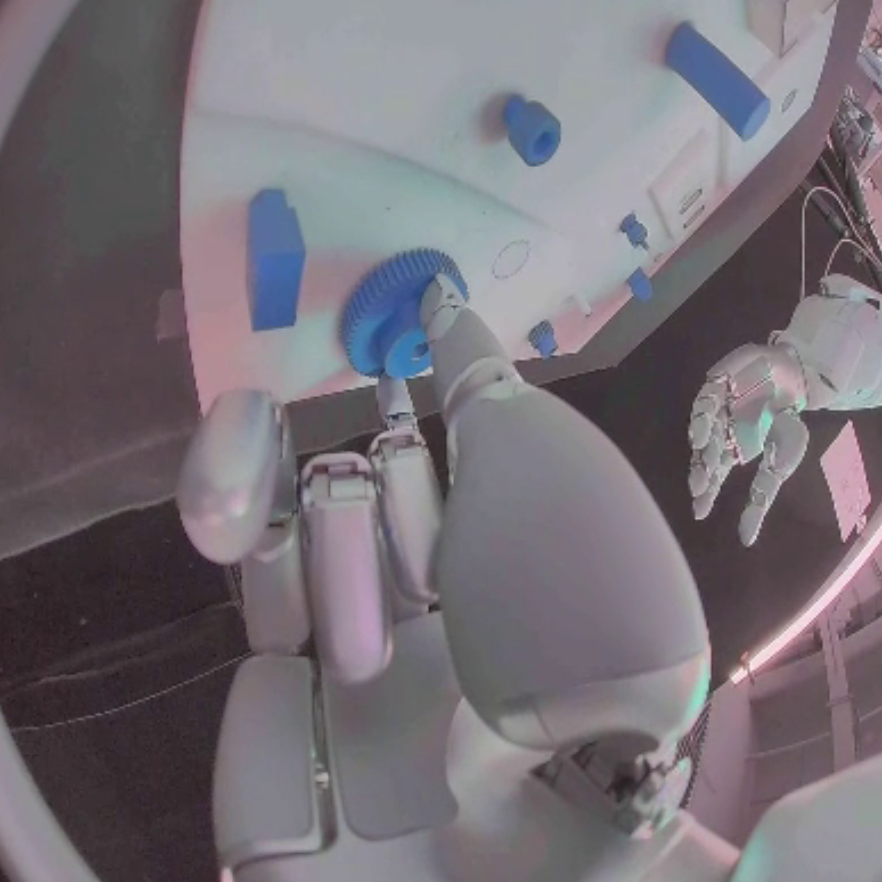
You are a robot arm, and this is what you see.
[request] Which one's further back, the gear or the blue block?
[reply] My answer is the gear.
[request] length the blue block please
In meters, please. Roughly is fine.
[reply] Around 0.03 m, longest side.
